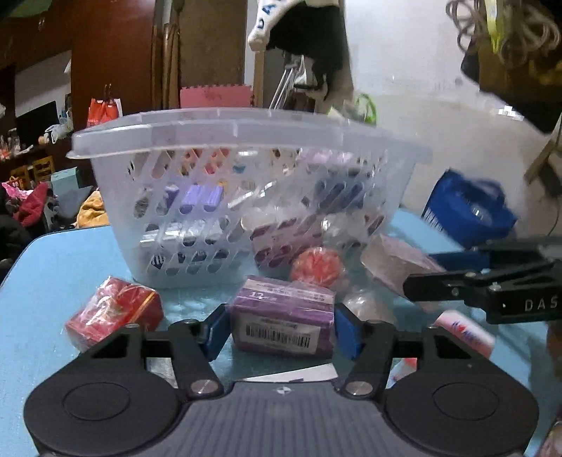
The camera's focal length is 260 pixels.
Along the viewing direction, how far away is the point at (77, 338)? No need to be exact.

5 inches

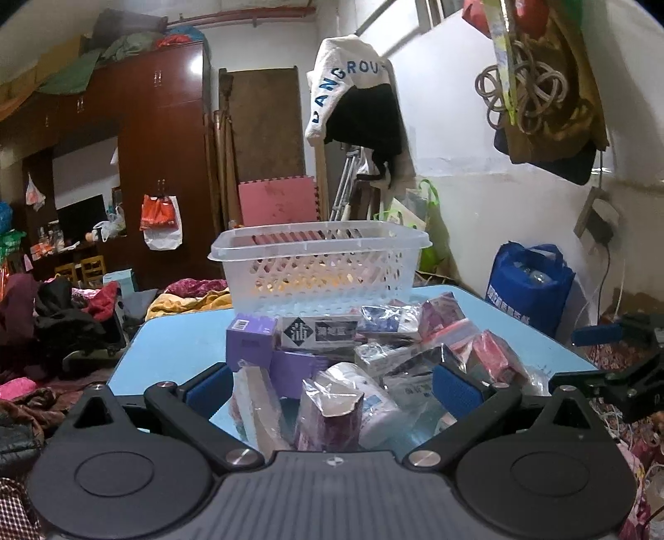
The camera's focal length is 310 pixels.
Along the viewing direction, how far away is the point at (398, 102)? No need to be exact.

51 inches

